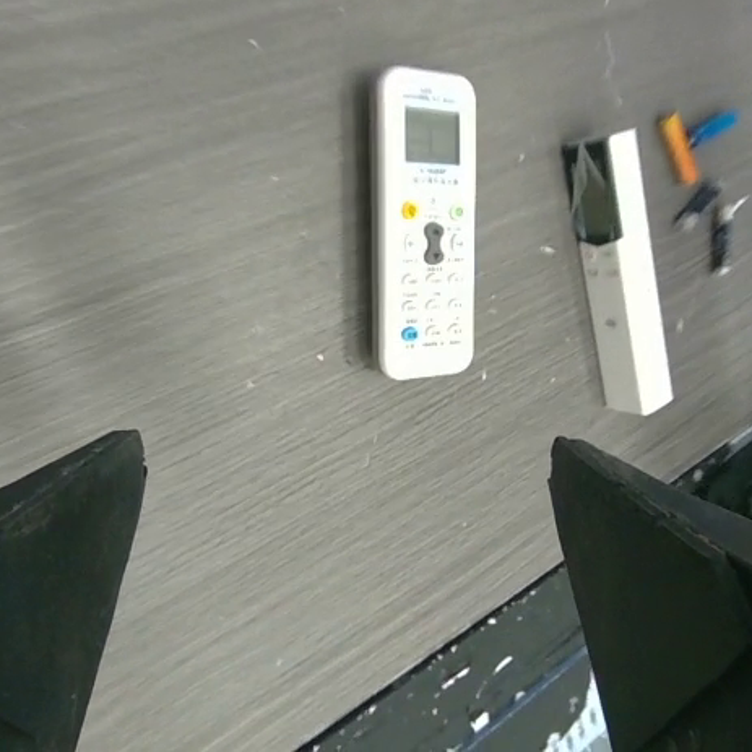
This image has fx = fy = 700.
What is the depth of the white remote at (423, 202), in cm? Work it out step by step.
Actual size ≈ 13.1 cm
Edge pixels: (423, 70), (423, 377)
Apparent size = 377 - 70 = 307 px
Depth = focal length * actual size / apparent size = 700 * 13.1 / 307 = 29.9 cm
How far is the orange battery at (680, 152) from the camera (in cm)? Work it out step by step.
Actual size ≈ 4.3 cm
Edge pixels: (668, 116), (691, 183)
Apparent size = sqrt((691 - 668)^2 + (183 - 116)^2) = 71 px
Depth = focal length * actual size / apparent size = 700 * 4.3 / 71 = 42.4 cm
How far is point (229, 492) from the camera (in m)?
0.297
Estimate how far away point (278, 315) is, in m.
0.299
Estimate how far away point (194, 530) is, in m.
0.292
